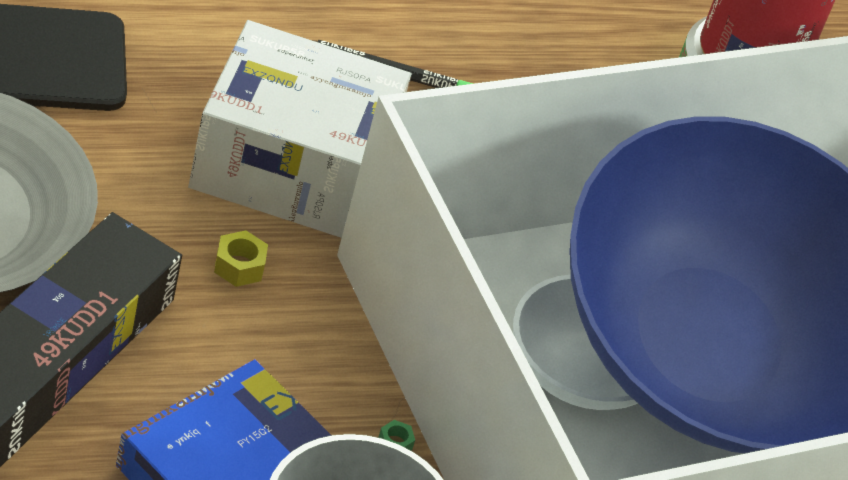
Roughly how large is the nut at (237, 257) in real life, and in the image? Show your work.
Actual size ≈ 2.5 cm
Opposite edges: (217, 254), (264, 262)
Size in the image = √((264 − 217)² + (262 − 254)²) = 48 px
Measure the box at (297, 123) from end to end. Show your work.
Actual size ≈ 10.0 cm
Opposite edges: (268, 213), (323, 44)
Size in the image = √((323 − 268)² + (213 − 44)²) = 178 px
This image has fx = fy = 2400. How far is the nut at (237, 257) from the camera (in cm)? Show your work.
Distance from the camera = focal length × actual size / size in the image = 2400 × 2.5 / 48 = 125.0 cm
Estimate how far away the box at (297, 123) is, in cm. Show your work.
Distance from the camera = focal length × actual size / size in the image = 2400 × 10.0 / 178 = 134.8 cm
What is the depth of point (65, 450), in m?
1.18
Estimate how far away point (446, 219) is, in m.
1.17
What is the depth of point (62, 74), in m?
1.35
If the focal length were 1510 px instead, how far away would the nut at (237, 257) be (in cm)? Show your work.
Distance from the camera = focal length × actual size / size in the image = 1510 × 2.5 / 48 = 78.6 cm
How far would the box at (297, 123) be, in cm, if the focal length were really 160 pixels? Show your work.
Distance from the camera = focal length × actual size / size in the image = 160 × 10.0 / 178 = 9.0 cm
